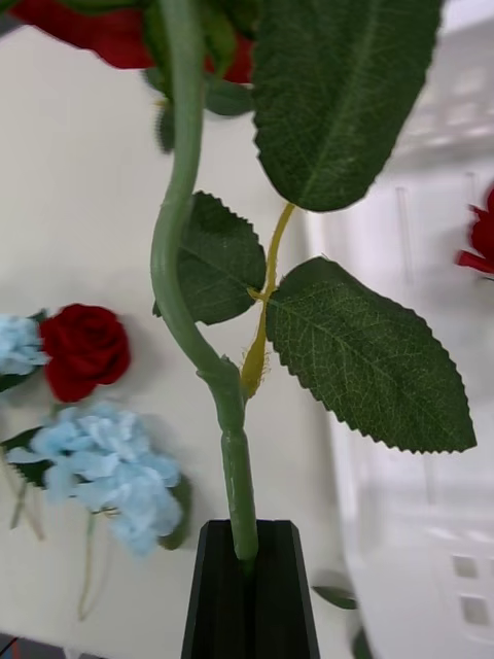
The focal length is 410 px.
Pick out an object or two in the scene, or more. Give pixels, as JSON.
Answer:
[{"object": "rose stem", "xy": [166, 256]}]

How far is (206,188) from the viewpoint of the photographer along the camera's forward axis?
14.74 inches

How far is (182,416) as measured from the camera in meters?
0.41

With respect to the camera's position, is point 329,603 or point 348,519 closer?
point 348,519

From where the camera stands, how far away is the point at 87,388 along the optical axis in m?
0.39

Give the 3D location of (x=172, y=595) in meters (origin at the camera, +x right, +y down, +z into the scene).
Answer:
(-0.076, 0.289, 0.437)

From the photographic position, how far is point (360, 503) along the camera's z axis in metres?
0.33

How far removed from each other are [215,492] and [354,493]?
150mm

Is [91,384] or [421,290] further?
[91,384]

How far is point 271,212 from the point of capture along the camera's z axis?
35.5 cm

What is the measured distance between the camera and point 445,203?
0.30 metres

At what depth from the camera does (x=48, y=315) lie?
0.46m

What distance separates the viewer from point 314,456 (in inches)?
14.30

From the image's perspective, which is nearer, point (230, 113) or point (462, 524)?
point (462, 524)

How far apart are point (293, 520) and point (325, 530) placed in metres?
0.03

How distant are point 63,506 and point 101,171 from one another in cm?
38.7

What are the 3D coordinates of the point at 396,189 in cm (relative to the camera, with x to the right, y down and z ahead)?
(11.8, -10.7, 30.6)

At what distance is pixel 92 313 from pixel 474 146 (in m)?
0.35
